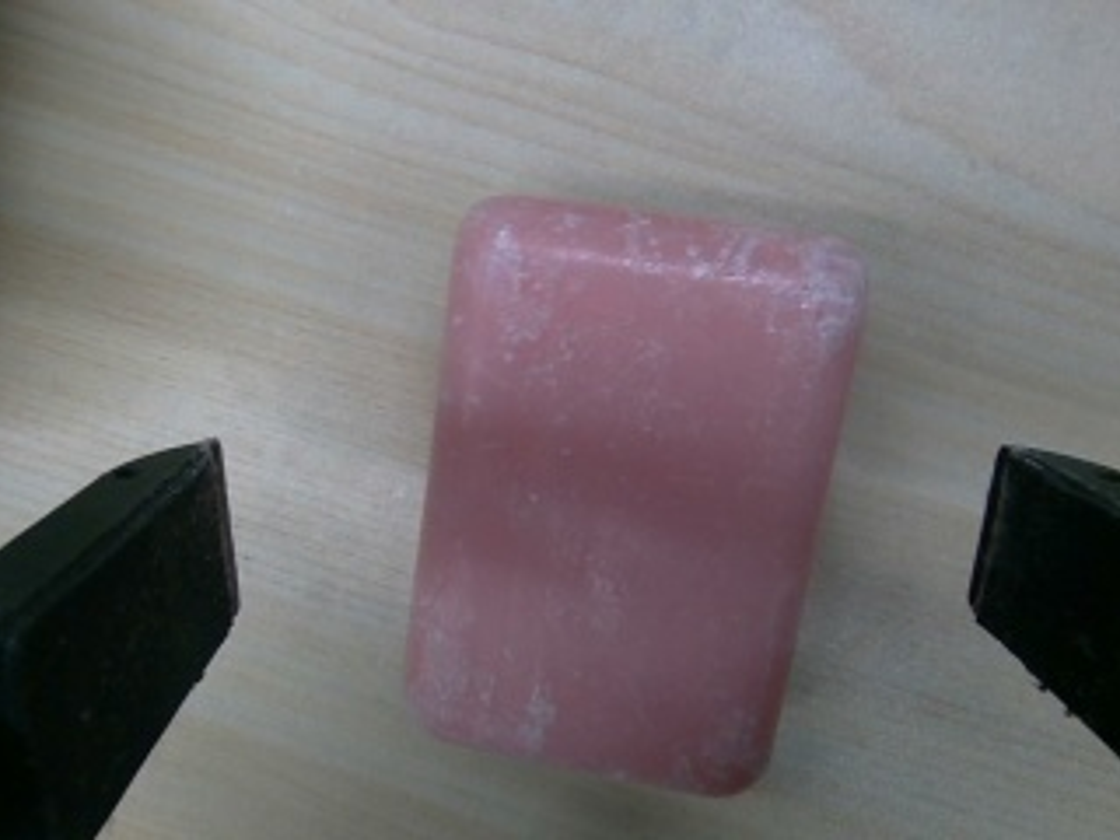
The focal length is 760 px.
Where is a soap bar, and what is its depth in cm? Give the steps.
Position in the image: (638, 502)
Endpoints: (570, 766), (670, 215)
Span in pixels = √((670 - 570)² + (766 - 215)²) = 560 px
Physical span ≈ 7.4 cm
Distance from the camera = focal length · physical span / span in pixels = 760 · 7.4 / 560 = 10.0 cm
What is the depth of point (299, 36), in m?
0.12
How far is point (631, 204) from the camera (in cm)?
12.1
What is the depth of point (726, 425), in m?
0.09
